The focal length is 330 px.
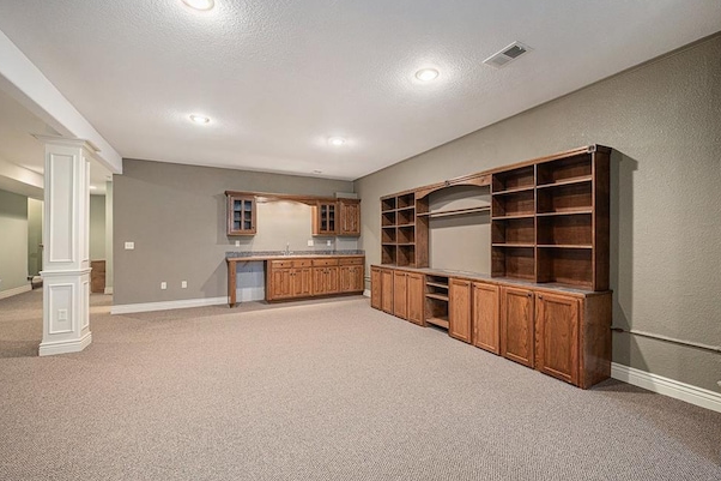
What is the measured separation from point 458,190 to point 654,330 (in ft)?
9.04

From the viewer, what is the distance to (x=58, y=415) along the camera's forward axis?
8.05 ft

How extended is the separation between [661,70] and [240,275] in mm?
6682

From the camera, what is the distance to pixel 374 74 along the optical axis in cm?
290

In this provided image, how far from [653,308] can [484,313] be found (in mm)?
1481

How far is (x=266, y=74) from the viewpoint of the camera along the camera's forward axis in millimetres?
2929

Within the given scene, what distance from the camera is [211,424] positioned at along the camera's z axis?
7.56 ft

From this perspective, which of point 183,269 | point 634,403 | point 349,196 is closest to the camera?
point 634,403

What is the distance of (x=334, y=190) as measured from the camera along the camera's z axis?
768cm

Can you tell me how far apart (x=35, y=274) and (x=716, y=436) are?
14574mm

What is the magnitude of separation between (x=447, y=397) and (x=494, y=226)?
7.10 feet

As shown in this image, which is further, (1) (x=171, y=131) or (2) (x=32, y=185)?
(2) (x=32, y=185)

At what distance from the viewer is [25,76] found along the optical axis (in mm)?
2663

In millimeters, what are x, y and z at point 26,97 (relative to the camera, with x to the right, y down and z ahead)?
(-2733, -1169, 2763)

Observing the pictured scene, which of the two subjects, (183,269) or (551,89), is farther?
(183,269)

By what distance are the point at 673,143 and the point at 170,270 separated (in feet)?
23.4

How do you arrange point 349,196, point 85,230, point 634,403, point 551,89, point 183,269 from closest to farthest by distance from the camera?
point 634,403
point 551,89
point 85,230
point 183,269
point 349,196

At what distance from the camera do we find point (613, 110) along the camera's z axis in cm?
296

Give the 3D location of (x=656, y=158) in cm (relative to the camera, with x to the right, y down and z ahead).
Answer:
(246, -68, 268)

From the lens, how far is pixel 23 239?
8.23m

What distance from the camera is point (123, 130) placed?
442 centimetres

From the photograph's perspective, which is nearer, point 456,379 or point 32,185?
point 456,379

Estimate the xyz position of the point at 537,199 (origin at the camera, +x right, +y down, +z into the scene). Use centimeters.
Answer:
(184, -42, 338)
